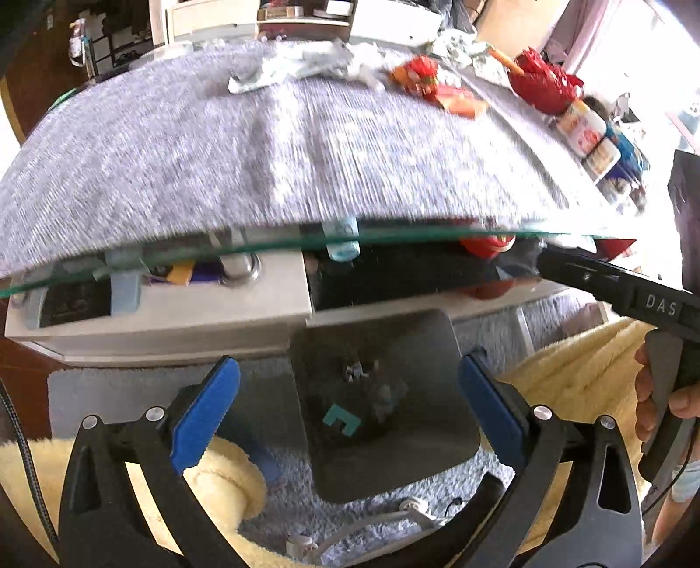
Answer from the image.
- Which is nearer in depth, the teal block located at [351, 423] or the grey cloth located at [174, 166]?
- The grey cloth.
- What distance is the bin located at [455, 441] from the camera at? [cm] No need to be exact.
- 24 cm.
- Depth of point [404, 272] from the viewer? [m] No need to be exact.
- 0.34 m.
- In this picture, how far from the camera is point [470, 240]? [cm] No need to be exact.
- 37 cm.
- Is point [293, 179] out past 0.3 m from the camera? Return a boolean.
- False
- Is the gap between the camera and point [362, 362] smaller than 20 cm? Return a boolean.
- False
